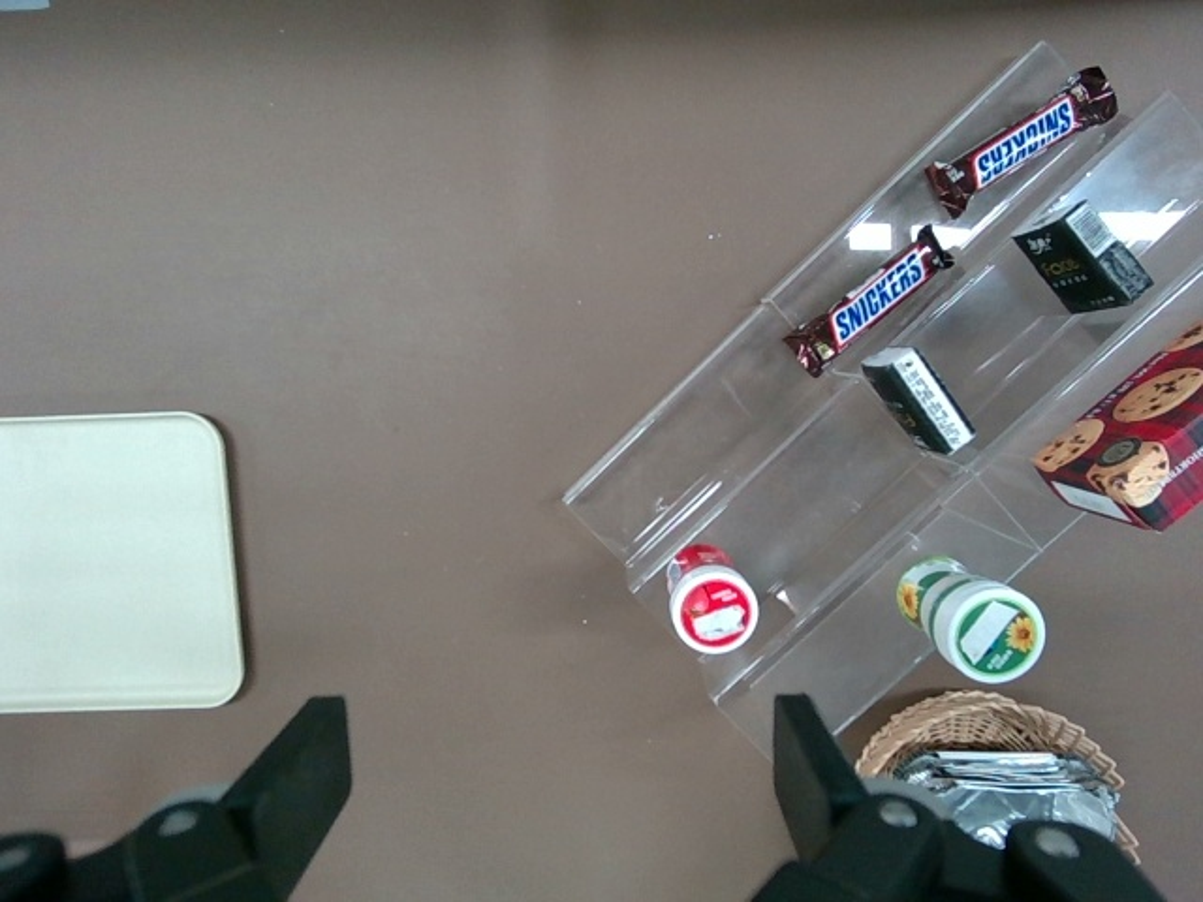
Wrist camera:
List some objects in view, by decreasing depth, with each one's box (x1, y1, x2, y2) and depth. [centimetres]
- wicker basket: [855, 692, 1139, 864]; 62.5 cm
- brown chocolate bar: [784, 226, 953, 376]; 52.8 cm
- small black box: [861, 348, 976, 455]; 45.0 cm
- white red-label bottle: [667, 545, 759, 654]; 42.5 cm

